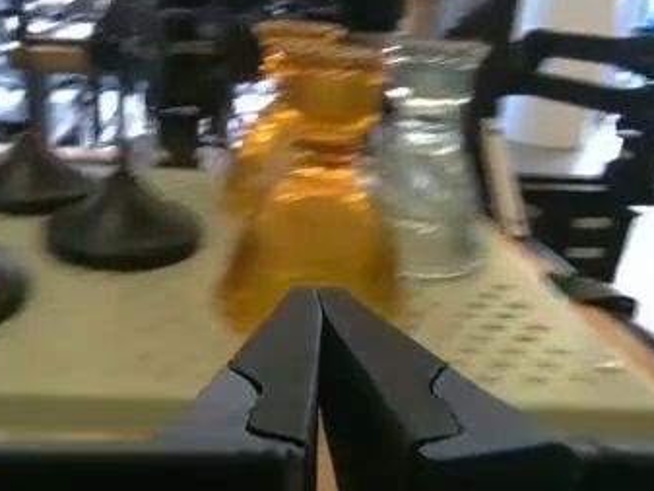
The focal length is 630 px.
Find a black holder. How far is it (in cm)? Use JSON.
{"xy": [127, 231], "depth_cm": 25.2}
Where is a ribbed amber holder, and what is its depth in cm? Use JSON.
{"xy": [317, 243], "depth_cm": 21.7}
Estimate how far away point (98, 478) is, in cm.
3.5
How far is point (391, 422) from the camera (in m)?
0.065
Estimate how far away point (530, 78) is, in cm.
95.1
